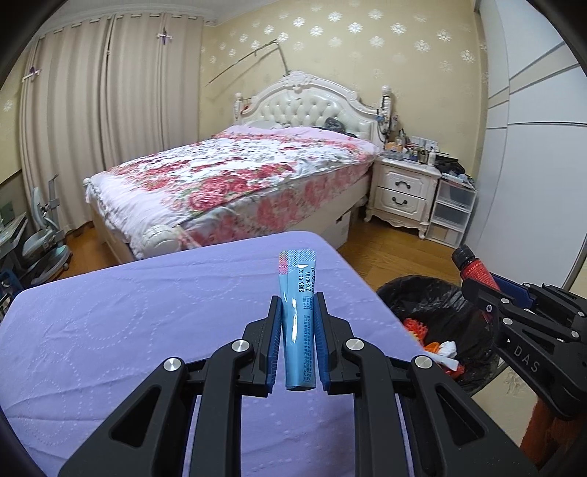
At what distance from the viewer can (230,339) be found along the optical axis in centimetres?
21.8

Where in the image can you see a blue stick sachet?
(298, 294)

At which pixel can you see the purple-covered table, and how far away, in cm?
(128, 312), 23.1 cm

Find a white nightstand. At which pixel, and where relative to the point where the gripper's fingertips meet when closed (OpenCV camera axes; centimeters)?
(404, 191), offset (81.3, -45.3, 140.3)

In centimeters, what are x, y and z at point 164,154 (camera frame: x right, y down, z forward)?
(-104.1, -72.9, 144.8)

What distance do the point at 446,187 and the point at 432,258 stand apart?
1.810ft

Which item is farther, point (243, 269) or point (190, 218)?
point (190, 218)

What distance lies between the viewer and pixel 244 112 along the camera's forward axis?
2.401 m

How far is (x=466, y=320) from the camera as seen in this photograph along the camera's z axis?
339mm

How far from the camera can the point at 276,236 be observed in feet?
1.313

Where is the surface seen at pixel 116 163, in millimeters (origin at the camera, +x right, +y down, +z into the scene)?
(-2046, -942, 1802)

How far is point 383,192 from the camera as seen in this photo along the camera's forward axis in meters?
1.628

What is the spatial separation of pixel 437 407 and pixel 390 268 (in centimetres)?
139.6

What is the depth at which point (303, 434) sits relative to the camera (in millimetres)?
136

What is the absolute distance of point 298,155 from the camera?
1095 mm

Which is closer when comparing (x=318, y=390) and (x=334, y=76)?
(x=318, y=390)

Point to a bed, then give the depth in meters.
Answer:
(235, 176), 0.700 meters

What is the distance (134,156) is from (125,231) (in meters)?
2.360

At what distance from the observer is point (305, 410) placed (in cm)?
15.5

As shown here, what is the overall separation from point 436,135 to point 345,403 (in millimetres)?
2127

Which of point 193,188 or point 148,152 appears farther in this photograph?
point 148,152
